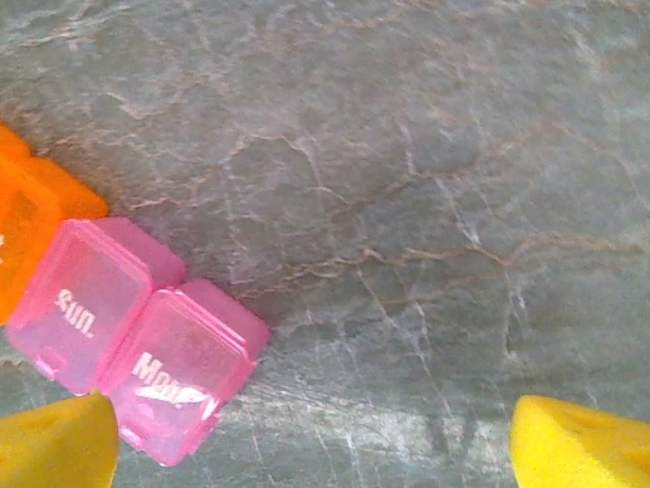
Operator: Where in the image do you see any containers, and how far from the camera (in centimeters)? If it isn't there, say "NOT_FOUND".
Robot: (53, 267), 11.8 cm
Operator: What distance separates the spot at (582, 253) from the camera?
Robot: 11.6 cm.
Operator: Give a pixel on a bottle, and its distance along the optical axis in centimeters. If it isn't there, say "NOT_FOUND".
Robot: NOT_FOUND
